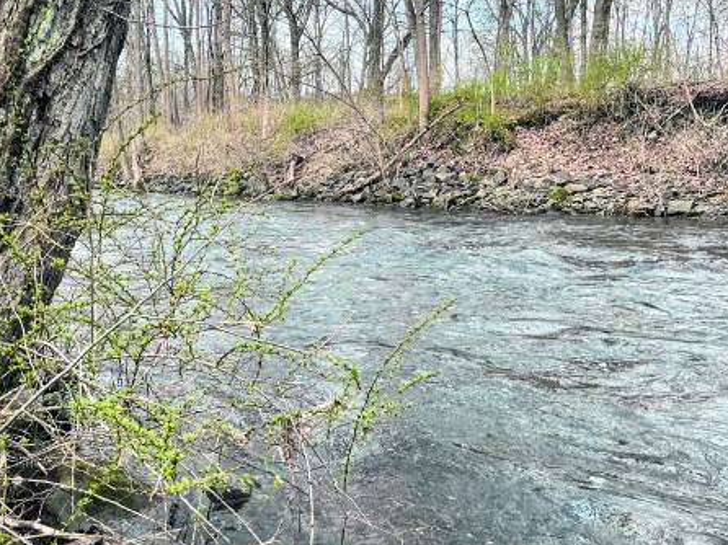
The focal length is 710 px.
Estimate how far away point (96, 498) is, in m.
2.58
